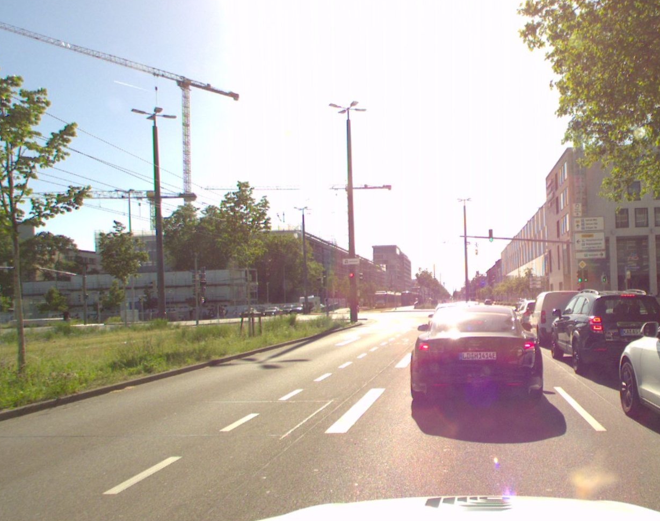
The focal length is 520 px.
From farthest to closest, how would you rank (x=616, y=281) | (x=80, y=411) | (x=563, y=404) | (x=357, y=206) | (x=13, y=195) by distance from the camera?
(x=616, y=281) > (x=357, y=206) > (x=13, y=195) > (x=80, y=411) > (x=563, y=404)

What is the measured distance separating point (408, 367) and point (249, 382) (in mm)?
3410

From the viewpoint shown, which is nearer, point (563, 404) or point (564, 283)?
point (563, 404)

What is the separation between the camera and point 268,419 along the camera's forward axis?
710 centimetres

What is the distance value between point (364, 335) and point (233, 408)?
15.6 metres

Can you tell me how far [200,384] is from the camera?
34.4ft

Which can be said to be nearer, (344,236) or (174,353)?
(174,353)

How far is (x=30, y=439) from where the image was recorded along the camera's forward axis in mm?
6787

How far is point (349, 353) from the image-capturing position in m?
15.3

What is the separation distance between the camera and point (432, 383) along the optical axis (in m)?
6.96

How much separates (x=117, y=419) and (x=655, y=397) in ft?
22.1

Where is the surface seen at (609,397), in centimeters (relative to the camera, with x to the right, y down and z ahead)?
(421, 205, 704)

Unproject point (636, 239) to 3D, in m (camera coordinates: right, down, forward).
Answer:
(41.56, -3.09, 63.69)

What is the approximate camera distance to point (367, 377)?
10448mm

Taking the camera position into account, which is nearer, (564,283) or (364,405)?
(364,405)

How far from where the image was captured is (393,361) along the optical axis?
1290 centimetres

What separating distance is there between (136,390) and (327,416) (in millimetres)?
4485

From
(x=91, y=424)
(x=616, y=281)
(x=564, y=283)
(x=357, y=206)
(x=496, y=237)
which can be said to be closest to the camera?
(x=91, y=424)

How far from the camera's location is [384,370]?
11268 millimetres

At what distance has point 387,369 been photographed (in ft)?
37.6

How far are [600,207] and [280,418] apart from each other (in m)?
66.8

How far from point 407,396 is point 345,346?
9207 millimetres

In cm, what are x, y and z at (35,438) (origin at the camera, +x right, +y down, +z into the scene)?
(-318, 202, 677)
